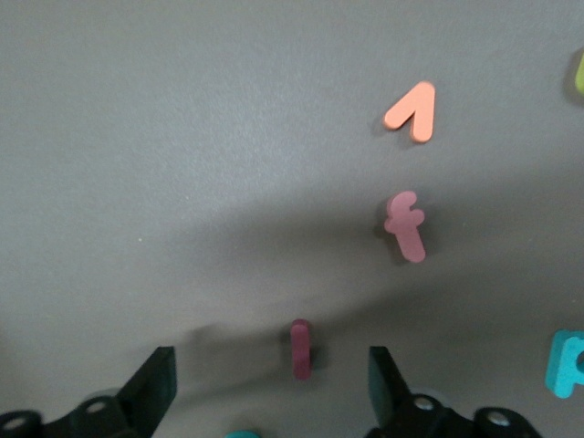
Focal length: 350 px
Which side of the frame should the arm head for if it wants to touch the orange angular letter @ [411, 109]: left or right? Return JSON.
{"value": "right"}
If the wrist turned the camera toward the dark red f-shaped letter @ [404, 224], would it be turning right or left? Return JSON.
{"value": "right"}
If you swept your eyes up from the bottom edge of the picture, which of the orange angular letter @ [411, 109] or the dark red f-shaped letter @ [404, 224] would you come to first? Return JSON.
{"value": "the dark red f-shaped letter"}
